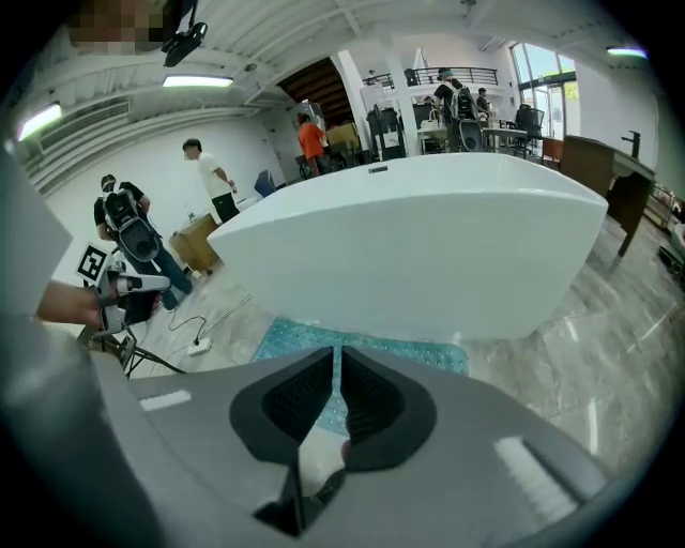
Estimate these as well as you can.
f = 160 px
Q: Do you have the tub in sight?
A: Yes.
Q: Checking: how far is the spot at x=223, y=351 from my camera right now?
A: 0.822 metres.
